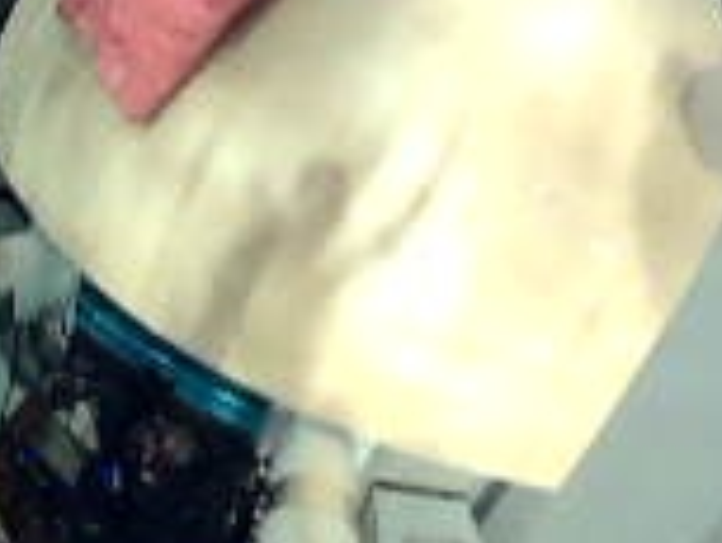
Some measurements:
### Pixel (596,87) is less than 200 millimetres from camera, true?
Nope

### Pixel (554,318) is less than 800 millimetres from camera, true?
Yep

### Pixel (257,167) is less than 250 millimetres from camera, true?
Nope

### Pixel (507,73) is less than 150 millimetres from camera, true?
Nope

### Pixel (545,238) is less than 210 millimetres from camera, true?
Nope

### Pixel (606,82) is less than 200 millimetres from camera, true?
Nope

